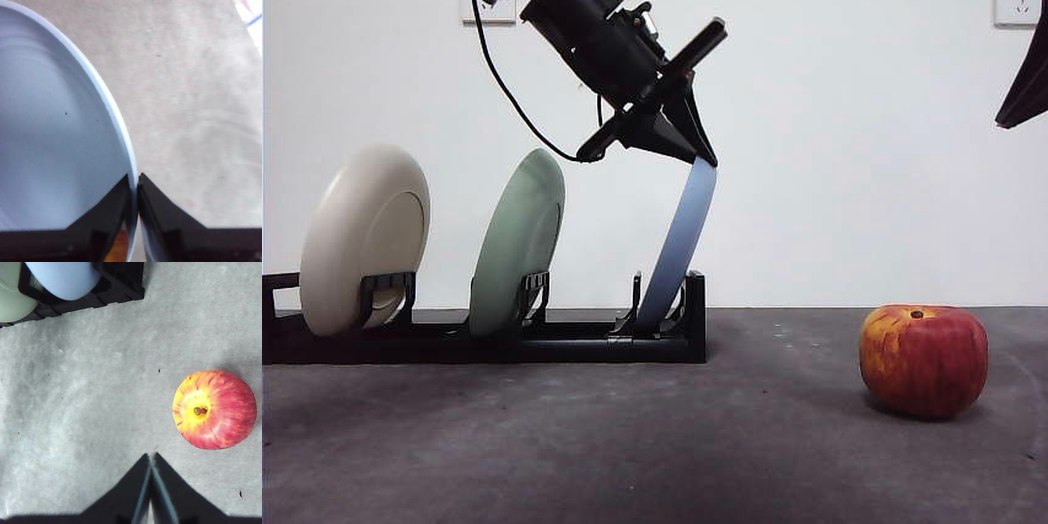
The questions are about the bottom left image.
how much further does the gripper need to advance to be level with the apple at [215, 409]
Around 10.2 cm
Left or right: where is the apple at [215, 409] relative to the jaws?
Right
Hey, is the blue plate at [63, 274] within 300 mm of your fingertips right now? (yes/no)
Yes
